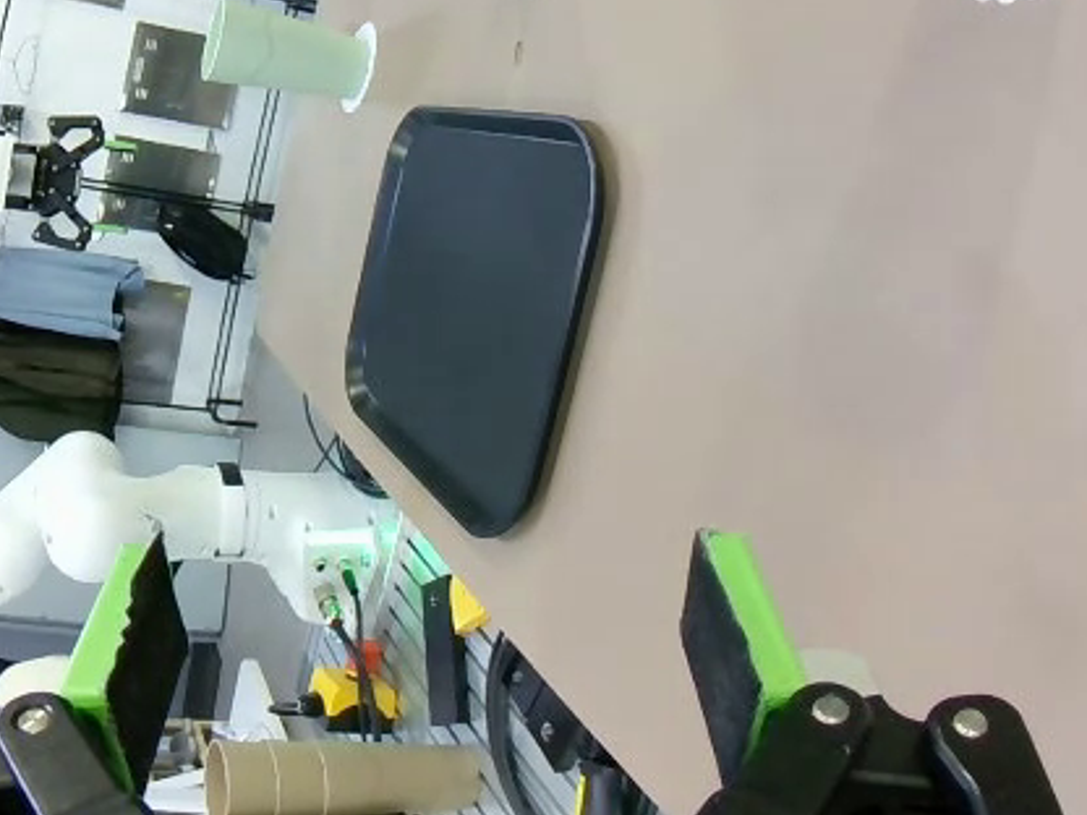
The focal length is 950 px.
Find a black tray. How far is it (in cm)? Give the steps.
Position in the image: (492, 205)
Endpoints: (431, 490), (510, 112)
Apparent size = sqrt((510 - 431)^2 + (490 - 112)^2) = 386 px
Physical size ≈ 26.6 cm
Distance = focal length * physical size / apparent size = 950 * 26.6 / 386 = 65.5 cm
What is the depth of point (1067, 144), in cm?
26.3
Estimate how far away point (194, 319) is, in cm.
446.4
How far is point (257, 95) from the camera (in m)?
4.324
